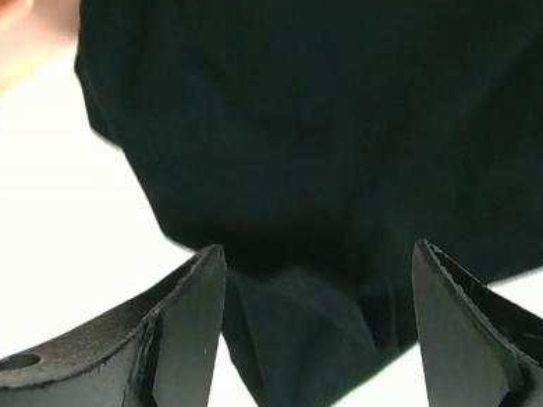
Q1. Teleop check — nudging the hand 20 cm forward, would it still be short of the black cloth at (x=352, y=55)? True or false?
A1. false

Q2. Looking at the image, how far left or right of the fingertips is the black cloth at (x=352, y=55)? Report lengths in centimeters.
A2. right: 1.4 cm

